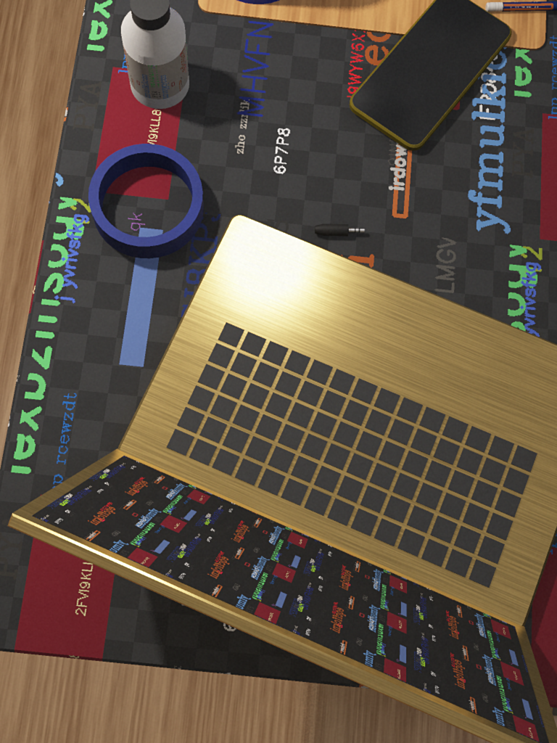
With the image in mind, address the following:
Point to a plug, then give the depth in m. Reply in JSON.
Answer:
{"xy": [336, 229], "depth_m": 0.822}

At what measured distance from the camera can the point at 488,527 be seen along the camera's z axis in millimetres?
751

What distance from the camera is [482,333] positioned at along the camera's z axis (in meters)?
0.80

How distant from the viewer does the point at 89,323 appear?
31.46 inches

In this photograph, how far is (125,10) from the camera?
2.909ft

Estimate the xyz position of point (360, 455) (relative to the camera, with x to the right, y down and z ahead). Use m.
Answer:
(0.063, 0.064, 0.764)

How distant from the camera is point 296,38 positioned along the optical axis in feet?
2.90

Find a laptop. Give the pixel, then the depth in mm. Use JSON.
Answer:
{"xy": [339, 480], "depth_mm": 758}

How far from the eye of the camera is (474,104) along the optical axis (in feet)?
2.86

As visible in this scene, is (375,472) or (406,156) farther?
(406,156)

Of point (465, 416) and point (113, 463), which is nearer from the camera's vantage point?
point (113, 463)

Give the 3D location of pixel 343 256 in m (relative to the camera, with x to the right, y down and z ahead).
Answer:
(0.053, -0.094, 0.814)

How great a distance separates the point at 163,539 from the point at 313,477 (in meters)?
0.18

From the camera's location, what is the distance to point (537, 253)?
0.83 metres

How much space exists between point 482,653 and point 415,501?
14.4 centimetres

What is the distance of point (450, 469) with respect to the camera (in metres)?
0.76

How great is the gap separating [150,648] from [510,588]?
269mm

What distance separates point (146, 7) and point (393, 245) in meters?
0.27
